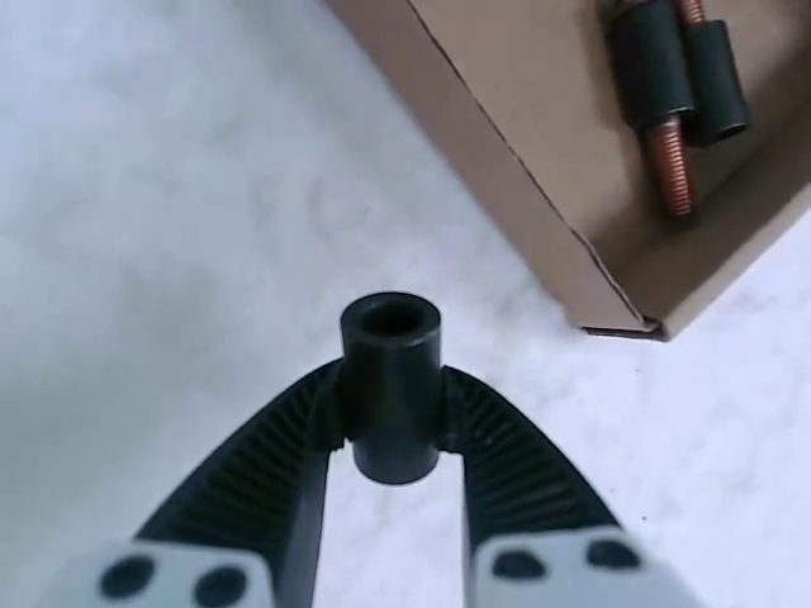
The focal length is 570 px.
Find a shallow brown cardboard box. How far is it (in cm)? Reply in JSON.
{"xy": [507, 191], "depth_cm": 16.7}
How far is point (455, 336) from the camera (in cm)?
17.9
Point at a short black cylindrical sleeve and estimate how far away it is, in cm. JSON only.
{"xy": [390, 347], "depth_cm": 11.0}
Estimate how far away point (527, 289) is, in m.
0.186
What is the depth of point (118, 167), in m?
0.161
